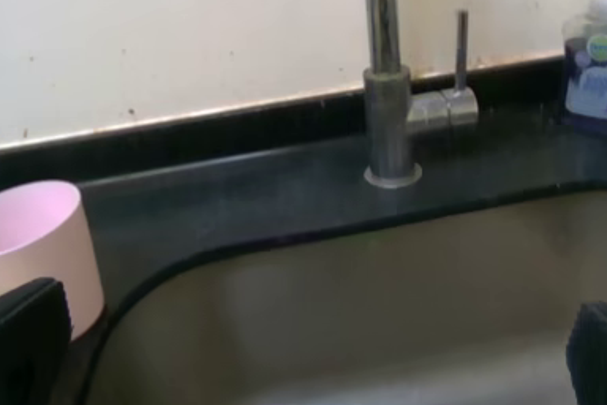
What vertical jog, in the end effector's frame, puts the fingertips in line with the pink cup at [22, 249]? 4.5 in down
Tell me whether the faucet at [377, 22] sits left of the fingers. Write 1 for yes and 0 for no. 0
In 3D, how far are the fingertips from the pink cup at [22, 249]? 9.7 in
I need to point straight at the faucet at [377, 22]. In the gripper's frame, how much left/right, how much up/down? 1.5 in right and 1.5 in down
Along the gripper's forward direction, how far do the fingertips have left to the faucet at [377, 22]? 12.6 in
